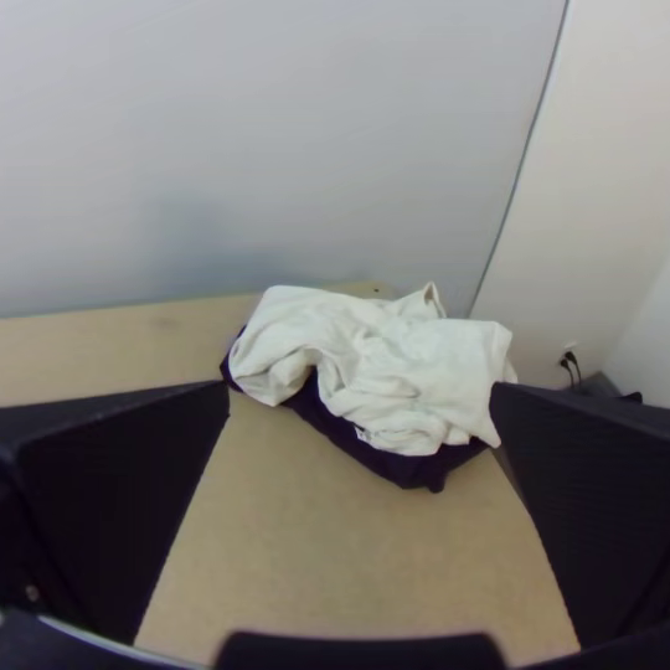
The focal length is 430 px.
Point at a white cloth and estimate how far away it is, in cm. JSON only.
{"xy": [410, 364], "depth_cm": 36.8}
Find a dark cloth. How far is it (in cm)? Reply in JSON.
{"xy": [410, 470], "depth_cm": 35.3}
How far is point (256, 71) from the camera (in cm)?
44.7
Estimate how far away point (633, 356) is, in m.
1.439
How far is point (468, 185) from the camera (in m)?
0.689
